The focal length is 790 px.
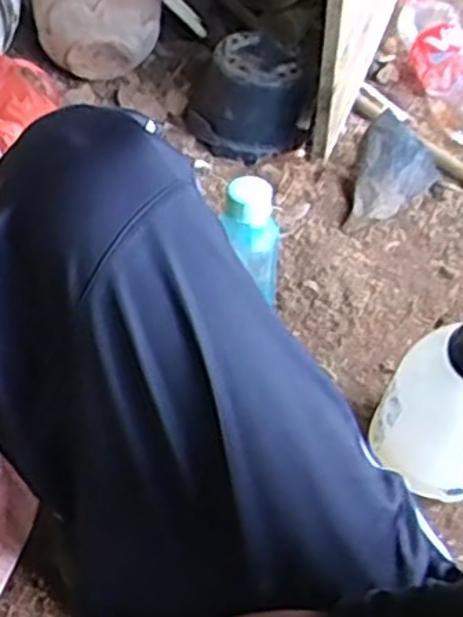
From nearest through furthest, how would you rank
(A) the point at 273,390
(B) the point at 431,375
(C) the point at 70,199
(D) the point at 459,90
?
(C) the point at 70,199, (A) the point at 273,390, (B) the point at 431,375, (D) the point at 459,90

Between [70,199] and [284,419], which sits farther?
[284,419]

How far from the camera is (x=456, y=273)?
1.103 meters

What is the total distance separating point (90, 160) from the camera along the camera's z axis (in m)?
0.394

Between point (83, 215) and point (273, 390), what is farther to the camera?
point (273, 390)

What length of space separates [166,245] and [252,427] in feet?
0.354

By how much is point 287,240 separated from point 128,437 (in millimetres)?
703

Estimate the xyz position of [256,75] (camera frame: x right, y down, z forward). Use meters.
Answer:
(0.032, -0.314, 1.091)

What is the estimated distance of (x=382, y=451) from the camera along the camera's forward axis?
85.4 cm

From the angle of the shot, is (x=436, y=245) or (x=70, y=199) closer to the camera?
(x=70, y=199)

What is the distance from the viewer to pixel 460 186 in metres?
1.209

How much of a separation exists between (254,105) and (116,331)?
76.0cm

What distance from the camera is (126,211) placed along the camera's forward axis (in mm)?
392

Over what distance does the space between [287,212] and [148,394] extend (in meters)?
0.735

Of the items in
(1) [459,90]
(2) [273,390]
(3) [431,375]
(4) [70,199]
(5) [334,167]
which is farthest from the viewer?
(1) [459,90]

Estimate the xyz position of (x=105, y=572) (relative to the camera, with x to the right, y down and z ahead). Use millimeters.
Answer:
(-77, 162, 476)

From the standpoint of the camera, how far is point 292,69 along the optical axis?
1114mm

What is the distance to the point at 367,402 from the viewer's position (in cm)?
96.1

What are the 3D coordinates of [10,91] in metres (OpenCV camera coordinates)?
(-0.334, -0.327, 1.178)

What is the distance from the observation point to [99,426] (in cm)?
43.0

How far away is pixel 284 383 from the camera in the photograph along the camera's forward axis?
1.432ft

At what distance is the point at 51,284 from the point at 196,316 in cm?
7.6

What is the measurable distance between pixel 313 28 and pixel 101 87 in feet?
1.348
